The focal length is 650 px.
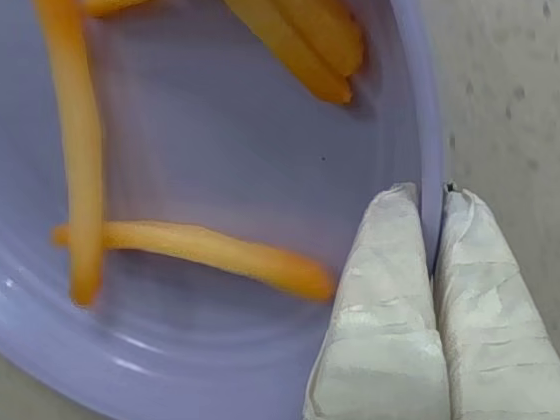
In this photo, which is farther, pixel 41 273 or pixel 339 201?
pixel 41 273

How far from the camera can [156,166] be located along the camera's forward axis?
0.659 ft

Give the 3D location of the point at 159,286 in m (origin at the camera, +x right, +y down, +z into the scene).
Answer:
(-0.038, 0.025, 0.212)

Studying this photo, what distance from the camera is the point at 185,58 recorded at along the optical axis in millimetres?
184

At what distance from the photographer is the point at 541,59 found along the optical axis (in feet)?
0.544

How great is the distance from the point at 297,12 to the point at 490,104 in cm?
6.0

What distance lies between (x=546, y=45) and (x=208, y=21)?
0.292ft

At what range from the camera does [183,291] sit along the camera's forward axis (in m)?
0.209

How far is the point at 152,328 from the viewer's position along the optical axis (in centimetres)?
21.4

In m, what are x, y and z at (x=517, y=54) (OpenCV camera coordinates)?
(0.063, -0.041, 0.166)

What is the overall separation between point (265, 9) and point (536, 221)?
0.334 feet

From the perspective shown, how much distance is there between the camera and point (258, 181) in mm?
188

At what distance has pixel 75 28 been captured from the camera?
190mm

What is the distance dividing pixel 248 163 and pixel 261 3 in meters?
0.047

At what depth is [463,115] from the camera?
0.587 feet

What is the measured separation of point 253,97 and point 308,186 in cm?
2.8

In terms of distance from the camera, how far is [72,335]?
8.70 inches

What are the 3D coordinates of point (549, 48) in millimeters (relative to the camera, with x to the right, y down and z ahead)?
(70, -42, 164)

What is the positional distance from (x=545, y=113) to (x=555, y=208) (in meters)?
0.031
